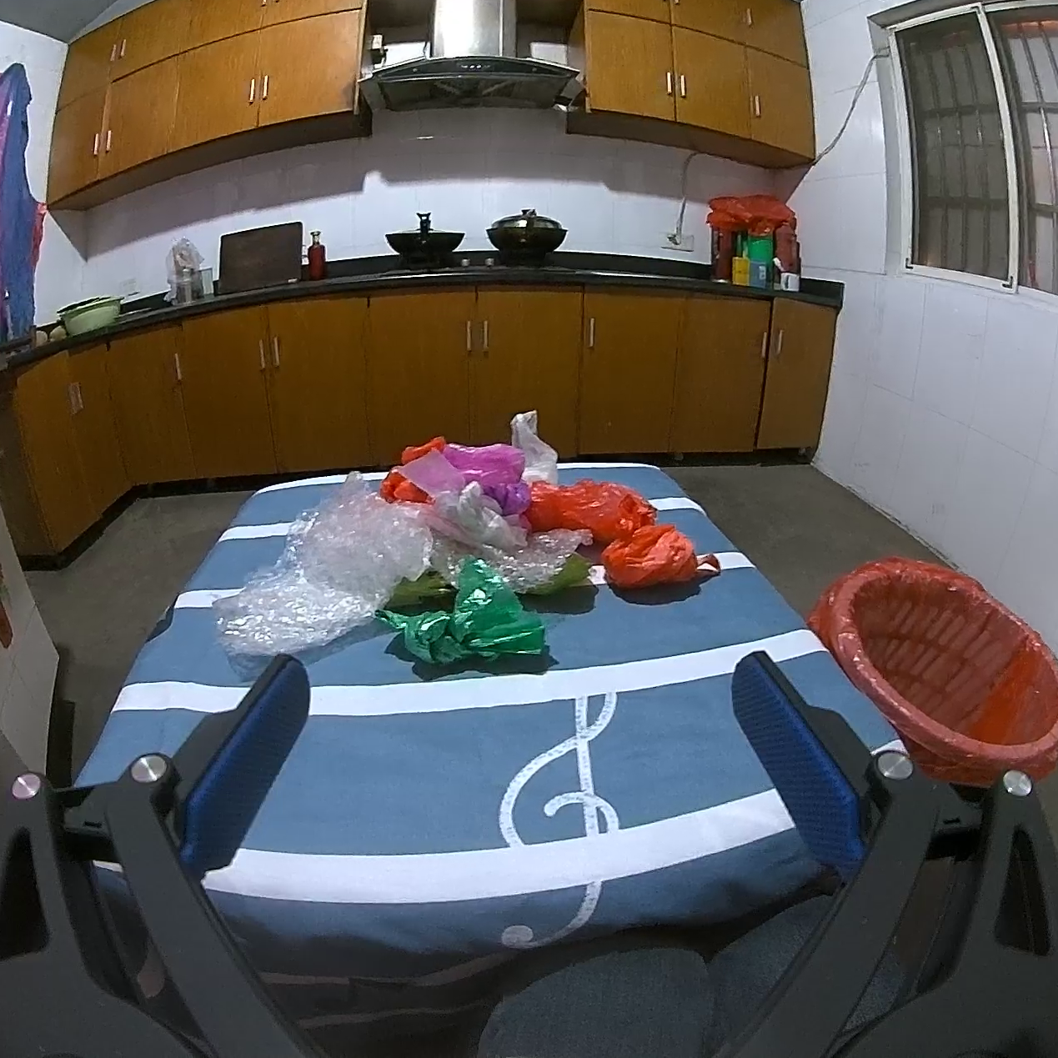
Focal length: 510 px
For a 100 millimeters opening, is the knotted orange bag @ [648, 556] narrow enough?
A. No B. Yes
B. Yes
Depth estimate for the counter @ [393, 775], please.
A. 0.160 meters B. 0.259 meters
B. 0.259 meters
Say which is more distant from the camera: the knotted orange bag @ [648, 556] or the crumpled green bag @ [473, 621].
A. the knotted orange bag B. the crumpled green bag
A. the knotted orange bag
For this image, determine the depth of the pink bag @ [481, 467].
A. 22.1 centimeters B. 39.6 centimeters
B. 39.6 centimeters
